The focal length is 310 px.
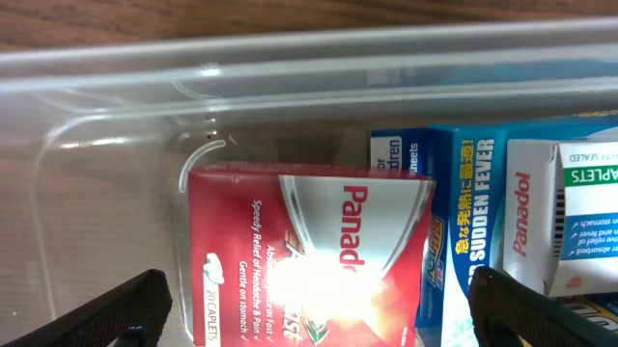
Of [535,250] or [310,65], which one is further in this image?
[310,65]

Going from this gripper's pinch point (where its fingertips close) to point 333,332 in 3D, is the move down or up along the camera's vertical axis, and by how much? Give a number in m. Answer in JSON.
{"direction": "down", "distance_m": 0.025}

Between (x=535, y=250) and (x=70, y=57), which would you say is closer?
(x=535, y=250)

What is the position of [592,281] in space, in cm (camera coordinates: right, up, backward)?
(8.6, -3.3, -9.5)

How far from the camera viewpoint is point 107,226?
0.485ft

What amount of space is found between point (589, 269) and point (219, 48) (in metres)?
0.157

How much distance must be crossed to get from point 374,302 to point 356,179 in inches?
1.81

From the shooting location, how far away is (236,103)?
0.141m

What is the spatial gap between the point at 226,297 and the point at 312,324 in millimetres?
33

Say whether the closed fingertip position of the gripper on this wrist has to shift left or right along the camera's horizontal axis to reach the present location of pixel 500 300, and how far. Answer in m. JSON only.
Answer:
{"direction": "right", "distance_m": 0.049}

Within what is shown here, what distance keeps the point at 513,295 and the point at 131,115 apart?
15.6 centimetres

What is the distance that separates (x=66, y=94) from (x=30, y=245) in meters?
0.074

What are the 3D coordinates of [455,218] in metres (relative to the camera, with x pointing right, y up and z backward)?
(0.053, -0.016, -0.115)

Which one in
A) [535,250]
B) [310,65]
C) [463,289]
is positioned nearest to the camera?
[535,250]

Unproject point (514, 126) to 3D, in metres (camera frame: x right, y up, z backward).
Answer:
(0.073, 0.017, -0.111)

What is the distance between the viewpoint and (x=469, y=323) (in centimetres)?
12.2

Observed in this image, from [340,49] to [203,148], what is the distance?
76mm

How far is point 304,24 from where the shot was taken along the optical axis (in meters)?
0.137

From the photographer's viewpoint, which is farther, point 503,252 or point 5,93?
point 5,93

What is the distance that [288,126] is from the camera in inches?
5.63

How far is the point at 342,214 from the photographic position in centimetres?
11.0

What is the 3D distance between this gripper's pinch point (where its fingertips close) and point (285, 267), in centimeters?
2.0

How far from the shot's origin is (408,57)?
14.0cm

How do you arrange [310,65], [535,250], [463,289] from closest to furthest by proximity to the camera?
[535,250] < [463,289] < [310,65]

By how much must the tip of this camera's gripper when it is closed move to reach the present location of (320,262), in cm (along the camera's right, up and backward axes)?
(0.4, 0.2, -1.7)

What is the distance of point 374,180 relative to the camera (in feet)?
0.355

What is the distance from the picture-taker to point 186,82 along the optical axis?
13.9 centimetres
